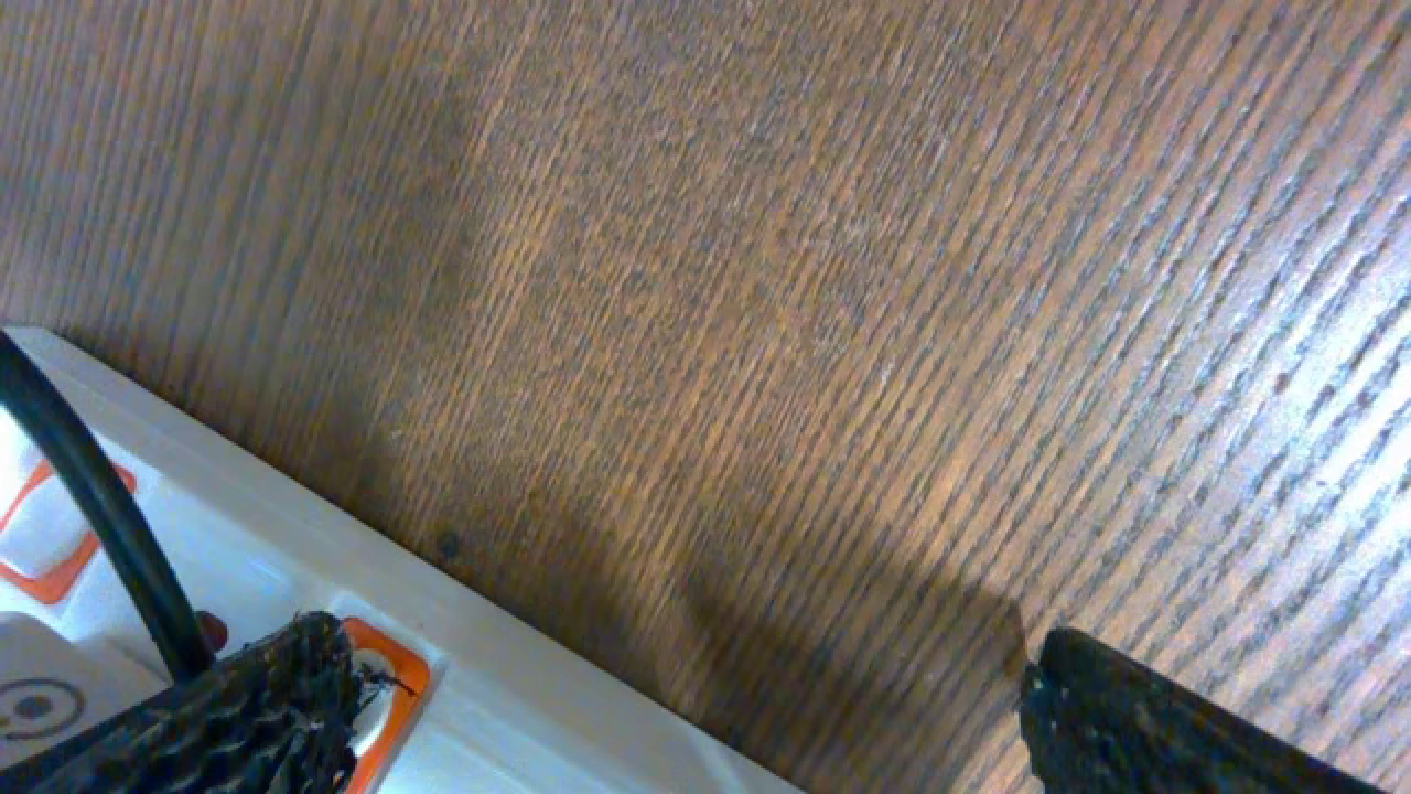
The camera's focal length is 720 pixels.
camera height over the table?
4.0 in

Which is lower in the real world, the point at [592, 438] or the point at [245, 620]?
The point at [592, 438]

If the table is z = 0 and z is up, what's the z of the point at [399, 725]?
0.9 in

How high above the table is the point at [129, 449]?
0.7 in

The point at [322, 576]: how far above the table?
0.7 in

